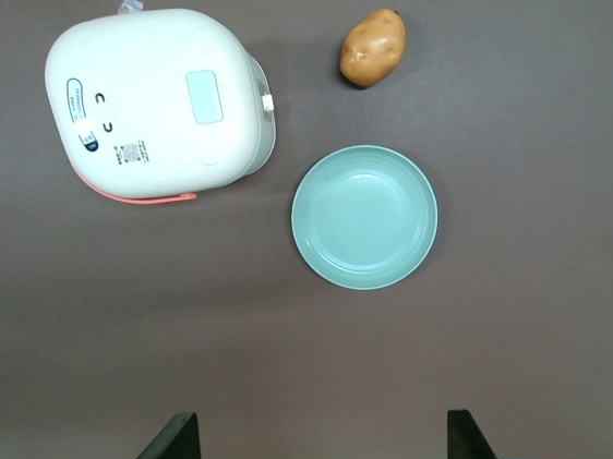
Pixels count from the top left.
Operator: Does the pale green button appear on the right-hand side relative to the gripper? Return a boolean.
Robot: false
Operator: Report the distance the pale green round plate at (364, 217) lies ahead of the fingertips along the gripper's heading.
Robot: about 0.443m
Operator: How far must I push the gripper forward so the fingertips line up with the pale green button?
Robot: about 0.243m
Operator: Find the left/right offset of the pale green round plate relative to the tips of the gripper.
Robot: right by 0.023m
